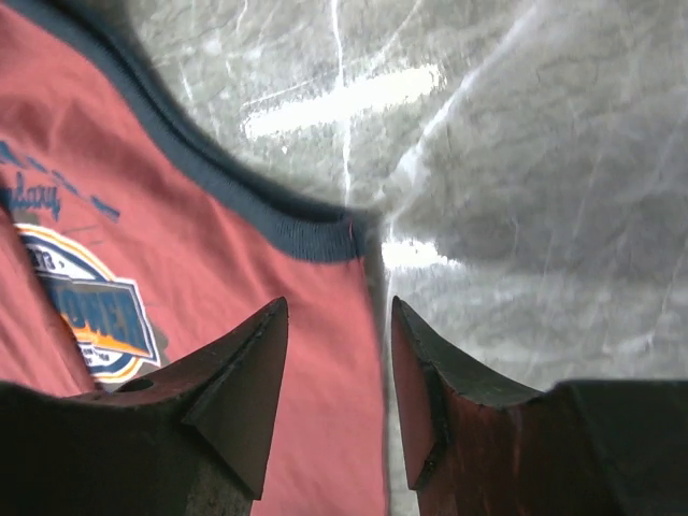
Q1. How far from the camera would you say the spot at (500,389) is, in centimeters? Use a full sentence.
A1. Seen from the camera, the spot at (500,389) lies at a depth of 7.1 cm.

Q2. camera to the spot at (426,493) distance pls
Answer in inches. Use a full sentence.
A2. The z-distance from the camera to the spot at (426,493) is 3.2 in.

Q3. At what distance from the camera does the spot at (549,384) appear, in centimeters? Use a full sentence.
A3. The spot at (549,384) sits 17.3 cm from the camera.

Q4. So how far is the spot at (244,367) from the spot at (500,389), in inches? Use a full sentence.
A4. The spot at (500,389) lies at a distance from the spot at (244,367) of about 2.1 in.

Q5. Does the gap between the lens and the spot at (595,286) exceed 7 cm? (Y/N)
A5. Y

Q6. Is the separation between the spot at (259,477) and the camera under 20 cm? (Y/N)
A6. Y

